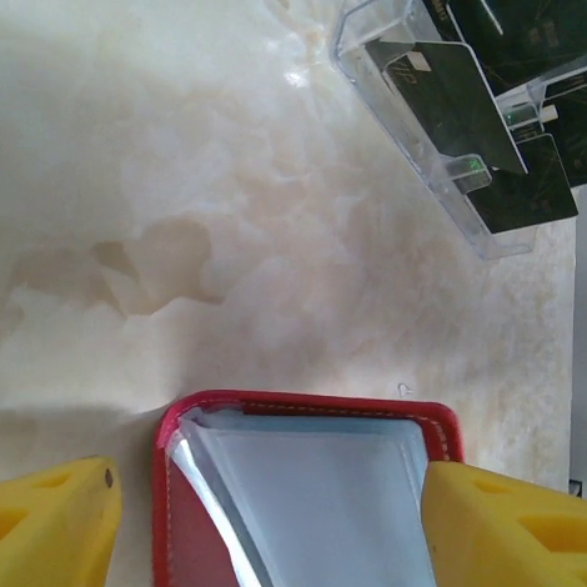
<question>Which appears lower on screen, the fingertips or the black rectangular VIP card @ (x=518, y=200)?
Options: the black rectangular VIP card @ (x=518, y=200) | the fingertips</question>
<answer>the fingertips</answer>
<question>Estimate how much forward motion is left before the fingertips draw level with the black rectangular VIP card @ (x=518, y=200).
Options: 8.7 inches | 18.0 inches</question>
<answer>8.7 inches</answer>
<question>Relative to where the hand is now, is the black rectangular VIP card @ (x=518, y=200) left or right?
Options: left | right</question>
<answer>right</answer>
